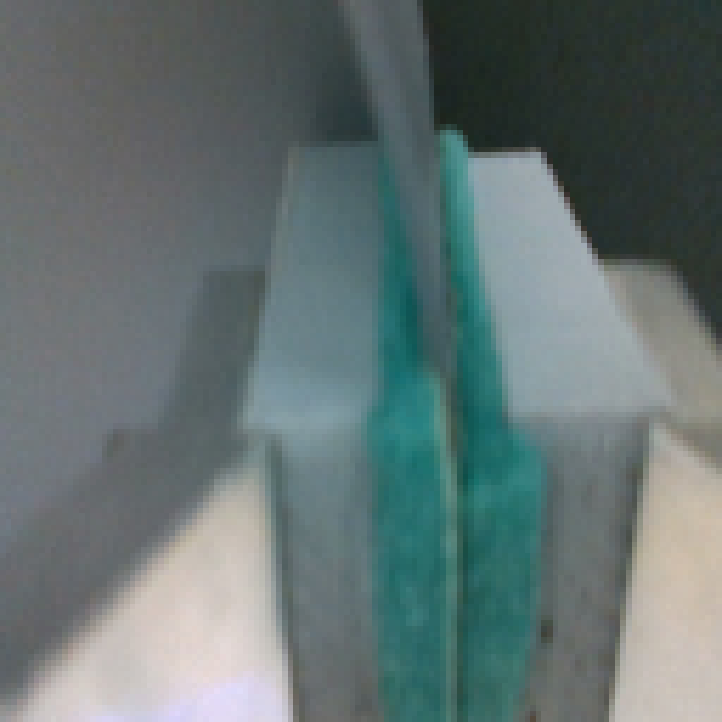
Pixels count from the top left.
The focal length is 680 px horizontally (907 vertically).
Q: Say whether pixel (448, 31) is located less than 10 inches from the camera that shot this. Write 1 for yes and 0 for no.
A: 1
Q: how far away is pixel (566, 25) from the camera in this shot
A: about 6.6 inches
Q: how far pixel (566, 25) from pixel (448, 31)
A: about 1.1 inches
